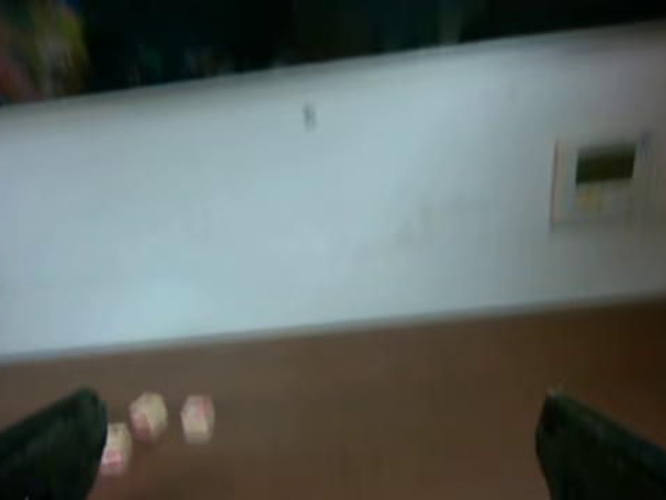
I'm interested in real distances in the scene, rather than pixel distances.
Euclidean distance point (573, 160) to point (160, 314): 53 centimetres
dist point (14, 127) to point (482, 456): 58 centimetres
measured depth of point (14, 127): 48 centimetres
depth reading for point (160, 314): 58 centimetres
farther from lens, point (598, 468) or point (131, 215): Point (131, 215)
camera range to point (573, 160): 50 centimetres
